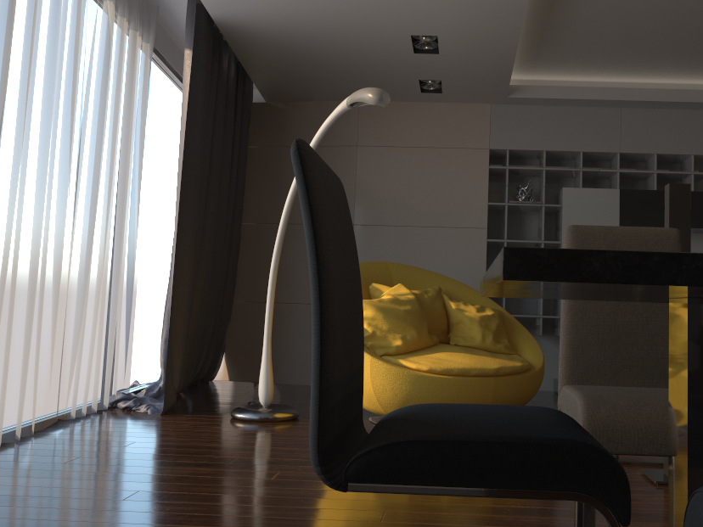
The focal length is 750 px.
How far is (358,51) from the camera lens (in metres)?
5.31

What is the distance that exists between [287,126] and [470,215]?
183 centimetres

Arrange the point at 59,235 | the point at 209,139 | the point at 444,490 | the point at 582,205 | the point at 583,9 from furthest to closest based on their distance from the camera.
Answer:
1. the point at 582,205
2. the point at 209,139
3. the point at 583,9
4. the point at 59,235
5. the point at 444,490

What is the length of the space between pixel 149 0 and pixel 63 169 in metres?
1.74

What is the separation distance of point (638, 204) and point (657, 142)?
564mm

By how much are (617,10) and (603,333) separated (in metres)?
3.30

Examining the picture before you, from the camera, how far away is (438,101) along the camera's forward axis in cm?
644

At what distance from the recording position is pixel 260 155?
269 inches

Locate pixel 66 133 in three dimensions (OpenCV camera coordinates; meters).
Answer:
(-1.45, -0.67, 4.01)

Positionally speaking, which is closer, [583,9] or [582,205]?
[583,9]

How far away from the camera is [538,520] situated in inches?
96.4

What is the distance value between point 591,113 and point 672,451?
17.7 ft

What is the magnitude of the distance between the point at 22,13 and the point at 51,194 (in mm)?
870

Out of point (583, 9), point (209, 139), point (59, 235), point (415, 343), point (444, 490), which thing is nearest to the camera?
point (444, 490)

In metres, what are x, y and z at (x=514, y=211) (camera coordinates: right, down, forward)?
(1.48, -0.47, 6.67)

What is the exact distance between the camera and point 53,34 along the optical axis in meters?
3.80

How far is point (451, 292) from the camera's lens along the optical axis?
5.21m

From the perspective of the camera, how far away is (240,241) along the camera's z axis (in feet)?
22.4

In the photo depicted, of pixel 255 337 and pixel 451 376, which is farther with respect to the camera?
pixel 255 337

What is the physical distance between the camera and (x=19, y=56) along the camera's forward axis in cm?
354

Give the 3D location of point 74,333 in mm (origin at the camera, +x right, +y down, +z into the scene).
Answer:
(-1490, 378, 4284)

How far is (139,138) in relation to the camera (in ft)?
16.8

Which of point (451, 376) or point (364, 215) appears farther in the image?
point (364, 215)
